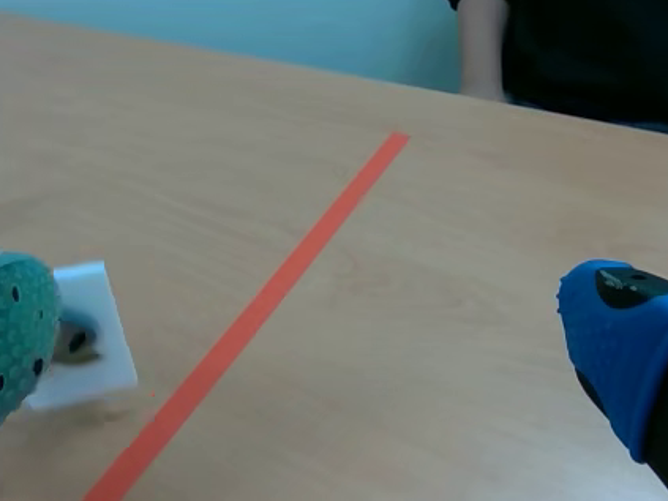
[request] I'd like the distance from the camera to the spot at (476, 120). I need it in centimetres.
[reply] 62 cm
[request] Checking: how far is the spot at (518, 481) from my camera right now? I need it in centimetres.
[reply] 34 cm
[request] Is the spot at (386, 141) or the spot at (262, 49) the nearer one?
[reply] The spot at (386, 141)
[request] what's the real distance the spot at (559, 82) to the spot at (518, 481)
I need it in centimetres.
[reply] 57 cm
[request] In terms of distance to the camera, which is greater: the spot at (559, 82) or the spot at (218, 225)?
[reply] The spot at (559, 82)
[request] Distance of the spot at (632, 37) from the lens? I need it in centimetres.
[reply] 70 cm
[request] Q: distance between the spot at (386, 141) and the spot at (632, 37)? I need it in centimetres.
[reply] 34 cm
